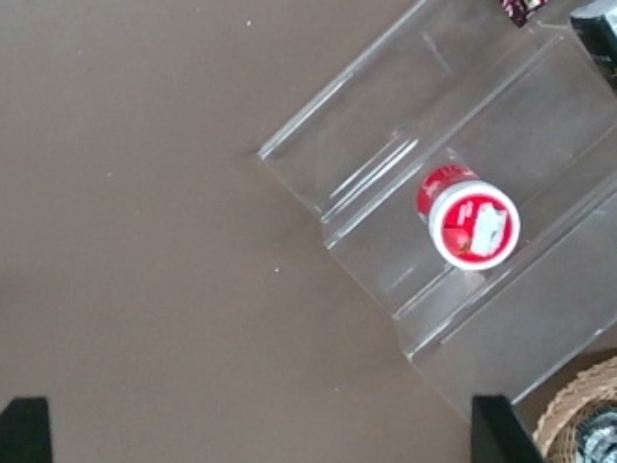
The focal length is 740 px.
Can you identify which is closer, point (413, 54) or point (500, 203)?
point (500, 203)

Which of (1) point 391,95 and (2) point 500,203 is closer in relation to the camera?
(2) point 500,203

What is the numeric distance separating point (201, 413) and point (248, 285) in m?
0.128

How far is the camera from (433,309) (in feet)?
1.863

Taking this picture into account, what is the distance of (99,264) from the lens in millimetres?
643

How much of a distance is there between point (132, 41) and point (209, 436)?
0.353 meters

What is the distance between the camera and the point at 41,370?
0.673 meters

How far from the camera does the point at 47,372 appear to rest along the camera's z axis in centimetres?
67.3

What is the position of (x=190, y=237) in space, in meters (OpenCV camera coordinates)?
(-0.100, 0.004, 0.633)

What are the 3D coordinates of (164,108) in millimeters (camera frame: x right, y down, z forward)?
(-119, -102, 605)

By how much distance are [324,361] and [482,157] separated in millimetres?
224

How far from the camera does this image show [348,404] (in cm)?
67.2

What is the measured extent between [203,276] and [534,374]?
0.912 feet

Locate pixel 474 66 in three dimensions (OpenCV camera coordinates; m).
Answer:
(0.135, -0.134, 0.588)

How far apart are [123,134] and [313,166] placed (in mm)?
161

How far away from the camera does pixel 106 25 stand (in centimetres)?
58.9

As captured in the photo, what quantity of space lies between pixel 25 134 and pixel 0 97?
3.6 cm

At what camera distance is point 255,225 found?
629mm

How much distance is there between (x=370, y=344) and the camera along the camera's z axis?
65.6cm

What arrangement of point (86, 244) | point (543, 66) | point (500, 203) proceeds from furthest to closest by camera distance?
point (86, 244), point (543, 66), point (500, 203)

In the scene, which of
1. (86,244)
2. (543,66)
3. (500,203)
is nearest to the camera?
(500,203)

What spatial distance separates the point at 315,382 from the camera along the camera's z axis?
0.666 meters

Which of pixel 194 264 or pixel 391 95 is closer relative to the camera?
pixel 391 95
